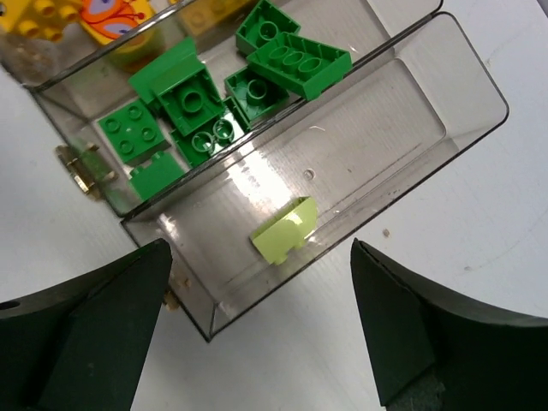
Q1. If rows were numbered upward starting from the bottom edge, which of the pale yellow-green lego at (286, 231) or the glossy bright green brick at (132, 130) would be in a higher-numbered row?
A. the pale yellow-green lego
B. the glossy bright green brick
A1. B

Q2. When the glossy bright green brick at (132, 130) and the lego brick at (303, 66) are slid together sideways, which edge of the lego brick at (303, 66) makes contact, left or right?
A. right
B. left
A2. B

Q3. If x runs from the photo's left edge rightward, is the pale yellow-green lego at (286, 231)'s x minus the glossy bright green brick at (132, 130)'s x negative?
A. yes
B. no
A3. B

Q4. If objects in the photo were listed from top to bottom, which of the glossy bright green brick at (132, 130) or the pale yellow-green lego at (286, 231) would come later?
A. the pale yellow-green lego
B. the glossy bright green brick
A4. A

